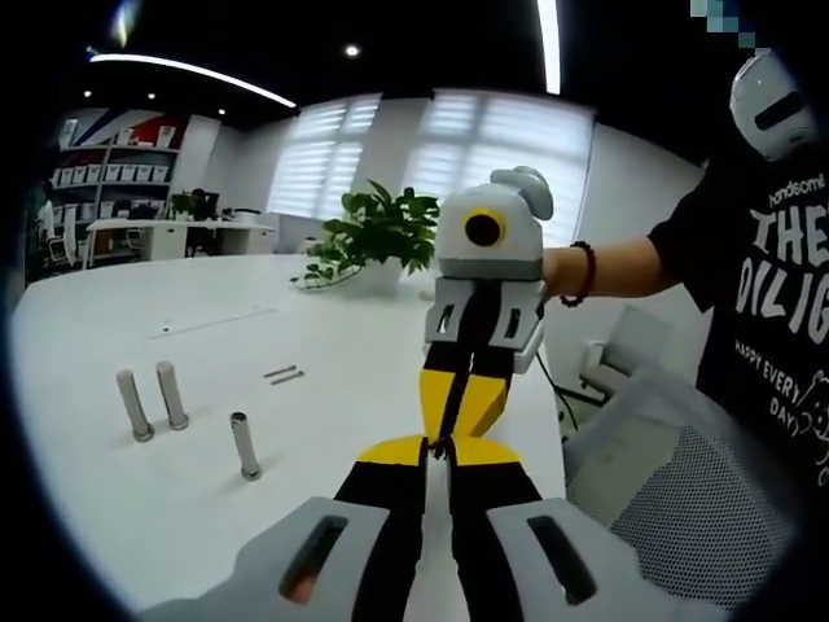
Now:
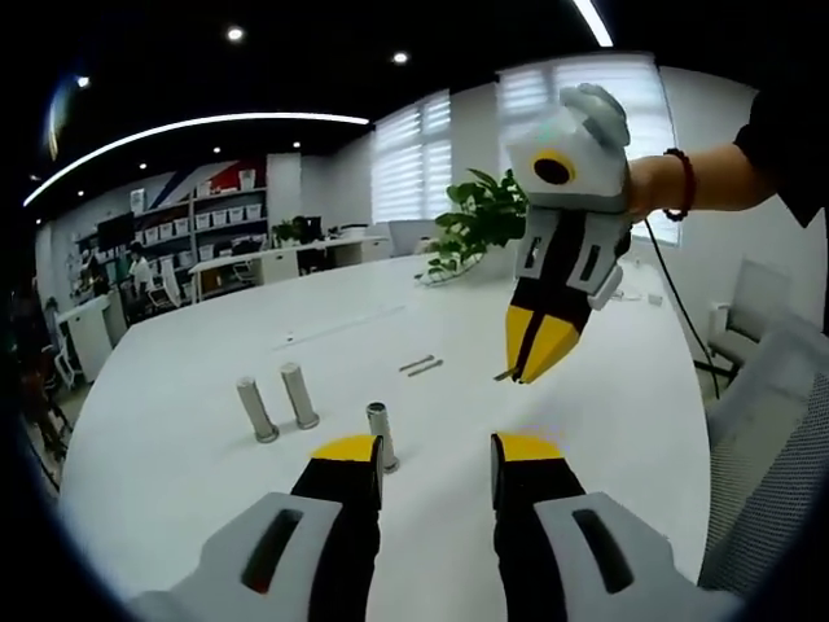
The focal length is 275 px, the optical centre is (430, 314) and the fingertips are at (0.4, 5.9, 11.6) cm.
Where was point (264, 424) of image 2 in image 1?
[141, 421]
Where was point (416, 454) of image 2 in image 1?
[278, 463]
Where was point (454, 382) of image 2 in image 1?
[314, 396]
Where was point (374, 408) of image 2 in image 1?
[237, 418]
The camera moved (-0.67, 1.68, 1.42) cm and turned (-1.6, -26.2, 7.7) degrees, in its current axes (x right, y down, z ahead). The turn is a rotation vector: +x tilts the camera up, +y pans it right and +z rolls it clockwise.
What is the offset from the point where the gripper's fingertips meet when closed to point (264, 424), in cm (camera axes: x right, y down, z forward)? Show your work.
In image 1: (141, 421)
Lens distortion: too large to triangulate
Estimated depth ≈ 20.7 cm
Right of the camera ≈ -15.5 cm
Down from the camera ≈ 10.3 cm
From the fingertips = (right, down, depth) − fingertips = (-15.5, 10.3, 20.7) − (0.4, 5.9, 11.6) = (-15.9, 4.4, 9.1) cm
Is that point where the fingertips would close? no
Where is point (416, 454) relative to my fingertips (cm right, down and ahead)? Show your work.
In image 1: (278, 463)
Lens distortion: too large to triangulate
Estimated depth ≈ 21.1 cm
Right of the camera ≈ -1.2 cm
Down from the camera ≈ 11.8 cm
From the fingertips = (right, down, depth) − fingertips = (-1.2, 11.8, 21.1) − (0.4, 5.9, 11.6) = (-1.6, 5.9, 9.5) cm
Is that point where the fingertips would close? no
